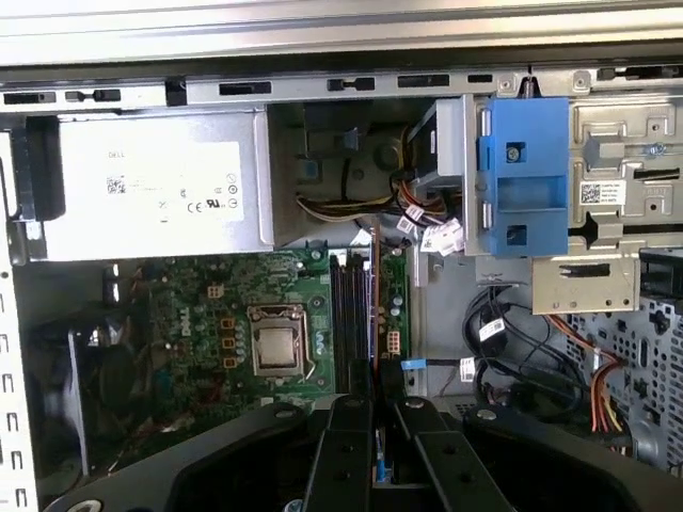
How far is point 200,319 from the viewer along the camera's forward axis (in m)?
0.386

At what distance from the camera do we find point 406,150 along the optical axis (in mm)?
336

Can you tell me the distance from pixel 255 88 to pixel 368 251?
193mm

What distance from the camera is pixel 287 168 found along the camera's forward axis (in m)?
0.315

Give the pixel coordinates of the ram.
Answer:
[375,288]

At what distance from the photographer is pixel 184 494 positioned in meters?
0.082

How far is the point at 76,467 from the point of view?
0.274m

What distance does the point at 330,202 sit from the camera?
0.369 meters

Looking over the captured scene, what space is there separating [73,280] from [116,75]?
14.3 cm

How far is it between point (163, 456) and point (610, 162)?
0.246 meters

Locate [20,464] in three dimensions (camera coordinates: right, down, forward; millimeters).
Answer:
(-179, 114, 233)

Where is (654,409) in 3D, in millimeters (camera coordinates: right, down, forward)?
(211, 101, 282)

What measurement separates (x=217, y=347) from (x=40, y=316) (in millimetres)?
163

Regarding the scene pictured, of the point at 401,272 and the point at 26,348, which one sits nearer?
the point at 26,348

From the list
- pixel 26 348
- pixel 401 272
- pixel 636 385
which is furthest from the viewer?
pixel 401 272

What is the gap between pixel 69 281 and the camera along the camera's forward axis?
276mm

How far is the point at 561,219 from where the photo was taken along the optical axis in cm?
22.2

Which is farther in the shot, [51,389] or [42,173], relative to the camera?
[51,389]
